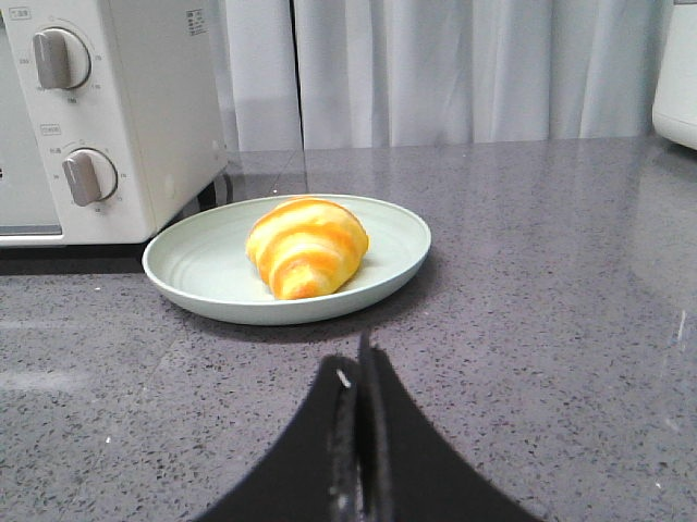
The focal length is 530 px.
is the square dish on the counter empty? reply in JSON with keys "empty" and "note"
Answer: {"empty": false, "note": "The dish is round, not square, and has a yellow-orange item on it."}
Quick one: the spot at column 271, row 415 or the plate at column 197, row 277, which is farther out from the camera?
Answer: The plate at column 197, row 277.
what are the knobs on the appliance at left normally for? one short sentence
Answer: They're turned to adjust the appliance's settings.
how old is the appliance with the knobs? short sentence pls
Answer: I can't tell its age from a photo.
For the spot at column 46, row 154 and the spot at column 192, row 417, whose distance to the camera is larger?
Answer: The spot at column 46, row 154.
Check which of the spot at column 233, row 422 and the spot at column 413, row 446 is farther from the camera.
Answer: The spot at column 233, row 422.
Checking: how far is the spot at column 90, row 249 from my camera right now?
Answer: 42 cm.
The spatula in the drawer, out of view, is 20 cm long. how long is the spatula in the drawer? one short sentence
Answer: The spatula in the drawer is 20 cm long.
